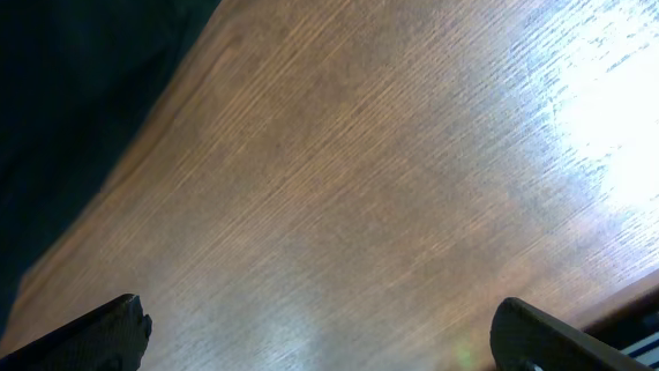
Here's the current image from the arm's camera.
Report the depth value at pixel (351, 267).
Answer:
The camera is 10.4 inches from pixel (351, 267).
Depth estimate for pixel (492, 0), please.
Answer:
It's about 7.4 inches away.
So how far away from us is pixel (163, 249) in this picture?
Answer:
10.3 inches from the camera.
Give me the direct distance from pixel (492, 0) to pixel (163, 249).
Answer:
Somewhere around 10.0 inches.
What distance separates pixel (8, 246) from the camera?
Answer:
Roughly 10.1 inches.
